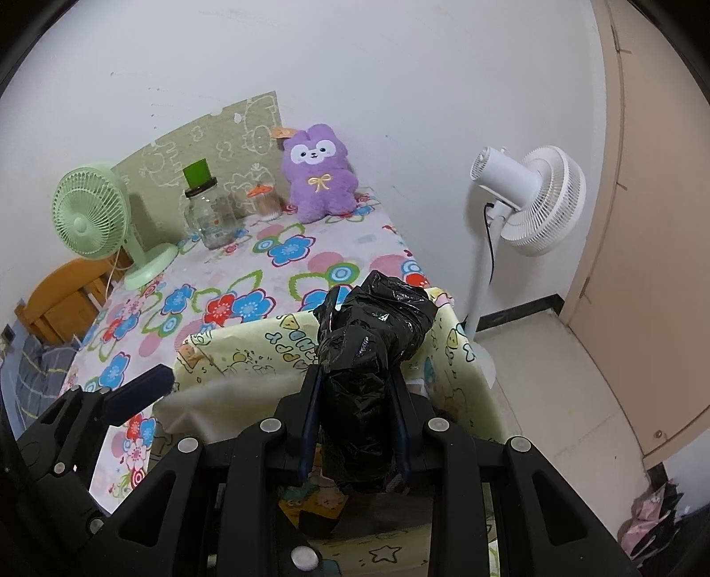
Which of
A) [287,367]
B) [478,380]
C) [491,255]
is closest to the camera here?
[478,380]

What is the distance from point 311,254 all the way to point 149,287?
383 mm

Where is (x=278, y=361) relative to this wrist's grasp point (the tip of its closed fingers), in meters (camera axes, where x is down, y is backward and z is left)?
(0.006, -0.069, 0.057)

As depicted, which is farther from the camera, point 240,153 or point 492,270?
point 492,270

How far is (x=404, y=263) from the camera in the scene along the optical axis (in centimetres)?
37.1

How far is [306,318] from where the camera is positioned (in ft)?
0.593

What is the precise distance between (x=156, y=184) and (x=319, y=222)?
0.460m

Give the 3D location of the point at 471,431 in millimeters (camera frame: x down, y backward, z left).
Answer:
(67, -124, -63)

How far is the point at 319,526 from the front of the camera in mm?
133

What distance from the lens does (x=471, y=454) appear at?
62mm

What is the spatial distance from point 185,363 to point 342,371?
0.142 m

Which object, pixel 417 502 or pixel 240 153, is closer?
pixel 417 502

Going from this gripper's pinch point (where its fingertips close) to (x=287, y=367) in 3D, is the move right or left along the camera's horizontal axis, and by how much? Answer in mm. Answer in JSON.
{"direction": "left", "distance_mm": 51}

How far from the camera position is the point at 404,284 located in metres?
0.131

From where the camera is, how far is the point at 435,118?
535mm

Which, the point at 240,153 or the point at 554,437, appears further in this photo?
the point at 554,437

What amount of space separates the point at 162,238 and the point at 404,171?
0.677 m

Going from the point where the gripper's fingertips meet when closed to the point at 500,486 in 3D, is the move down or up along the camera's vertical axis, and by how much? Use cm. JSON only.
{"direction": "down", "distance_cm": 1.8}

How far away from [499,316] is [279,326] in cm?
114.8

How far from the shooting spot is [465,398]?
133 mm

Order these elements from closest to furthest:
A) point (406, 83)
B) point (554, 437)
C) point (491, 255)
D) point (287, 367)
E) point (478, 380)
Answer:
1. point (478, 380)
2. point (287, 367)
3. point (406, 83)
4. point (491, 255)
5. point (554, 437)

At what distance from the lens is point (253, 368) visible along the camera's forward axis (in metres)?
0.203

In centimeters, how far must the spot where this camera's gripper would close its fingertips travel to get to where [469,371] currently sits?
6.1

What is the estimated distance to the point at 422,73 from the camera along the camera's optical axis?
17.83 inches

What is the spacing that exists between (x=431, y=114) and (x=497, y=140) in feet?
0.705

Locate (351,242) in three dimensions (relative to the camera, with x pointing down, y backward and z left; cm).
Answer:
(-9.9, -43.3, 0.3)

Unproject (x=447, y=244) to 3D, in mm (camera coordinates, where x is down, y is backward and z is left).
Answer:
(-181, -785, -286)
